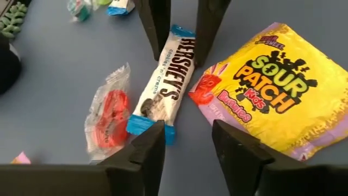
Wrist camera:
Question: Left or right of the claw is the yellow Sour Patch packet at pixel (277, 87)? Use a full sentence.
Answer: To grasp the yellow Sour Patch packet at pixel (277, 87), the jaws have to slide right.

